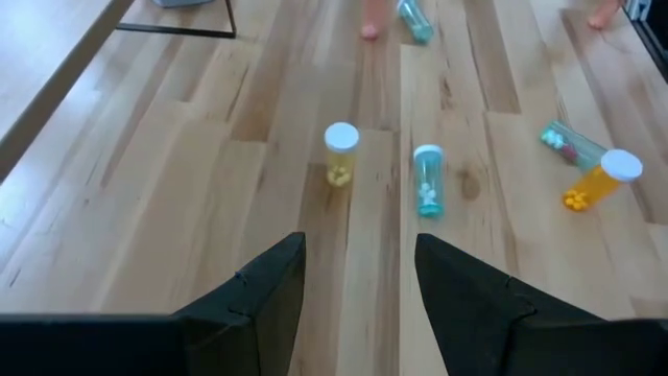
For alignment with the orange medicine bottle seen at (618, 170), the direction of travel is right.
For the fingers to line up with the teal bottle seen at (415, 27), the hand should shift 88 mm right.
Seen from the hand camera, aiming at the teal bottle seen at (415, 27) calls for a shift up.
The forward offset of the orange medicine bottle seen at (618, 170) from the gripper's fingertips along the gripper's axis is 151 mm.
